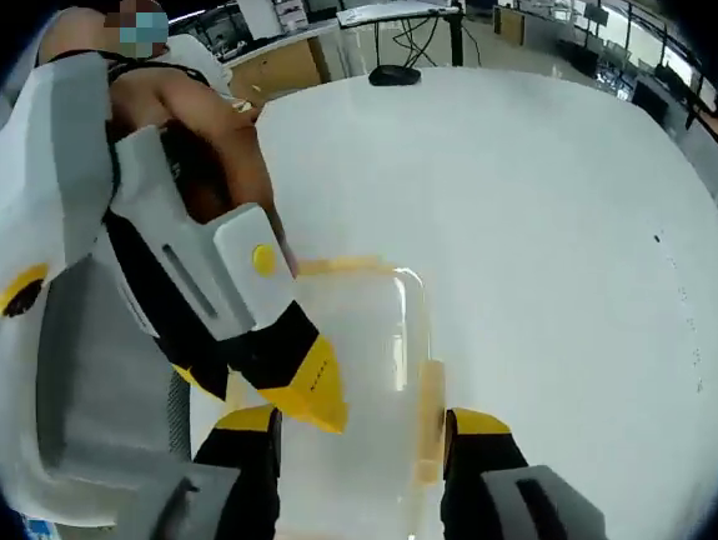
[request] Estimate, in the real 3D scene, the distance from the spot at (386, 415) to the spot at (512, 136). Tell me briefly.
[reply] I'd say 37.0 centimetres.
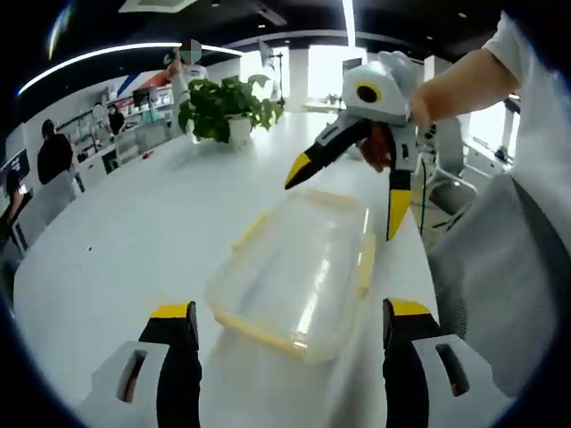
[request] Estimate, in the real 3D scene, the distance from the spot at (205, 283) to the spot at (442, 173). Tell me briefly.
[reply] I'd say 115.7 centimetres.
